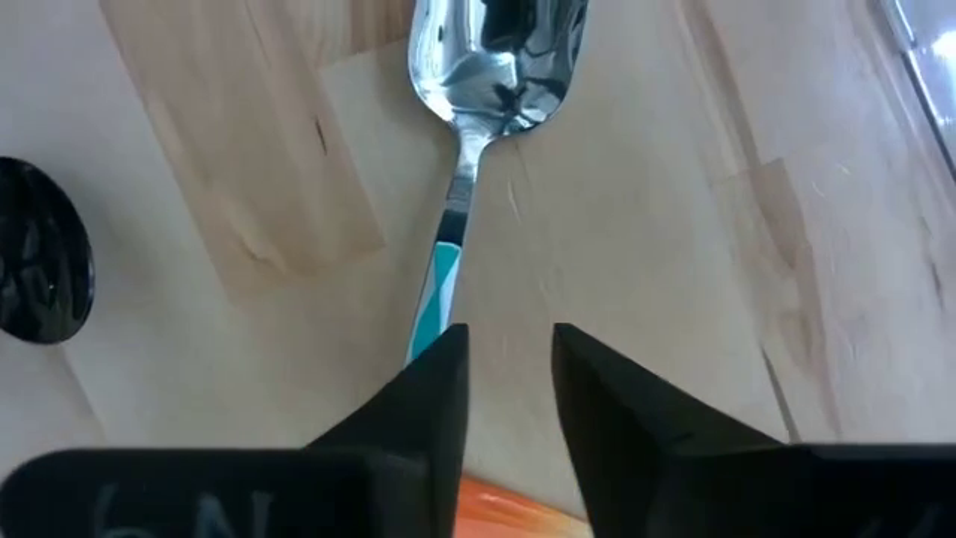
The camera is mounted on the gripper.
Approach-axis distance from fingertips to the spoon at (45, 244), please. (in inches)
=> 0.3 in ahead.
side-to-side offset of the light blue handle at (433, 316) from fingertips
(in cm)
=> It's 2.1 cm to the left.
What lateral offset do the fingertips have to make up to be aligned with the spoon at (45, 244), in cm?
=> Looks like 10.8 cm to the left.
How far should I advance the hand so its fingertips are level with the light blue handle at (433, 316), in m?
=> Around 0.016 m forward.
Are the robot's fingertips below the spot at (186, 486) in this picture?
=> No.
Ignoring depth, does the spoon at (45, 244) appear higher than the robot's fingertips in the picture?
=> Yes.
